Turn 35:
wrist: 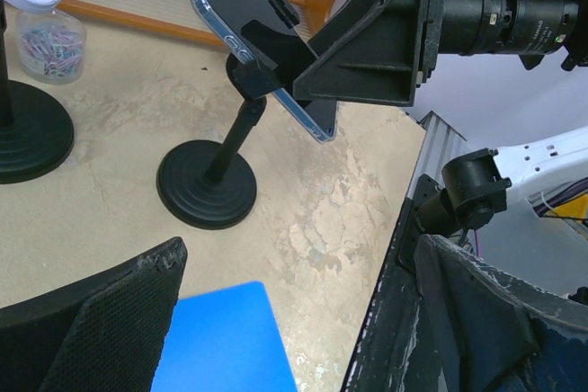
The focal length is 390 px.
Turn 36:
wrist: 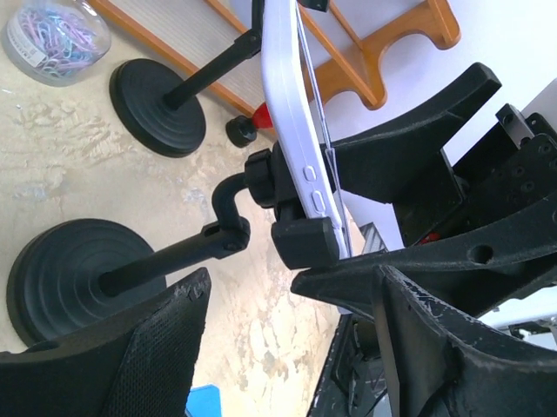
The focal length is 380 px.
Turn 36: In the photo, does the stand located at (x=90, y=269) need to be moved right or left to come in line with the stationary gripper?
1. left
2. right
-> 2. right
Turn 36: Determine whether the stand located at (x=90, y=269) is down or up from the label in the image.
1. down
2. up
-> 1. down
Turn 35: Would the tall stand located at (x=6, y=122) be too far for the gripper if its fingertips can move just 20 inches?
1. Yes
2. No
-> 2. No
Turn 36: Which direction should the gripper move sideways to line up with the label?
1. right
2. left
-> 2. left
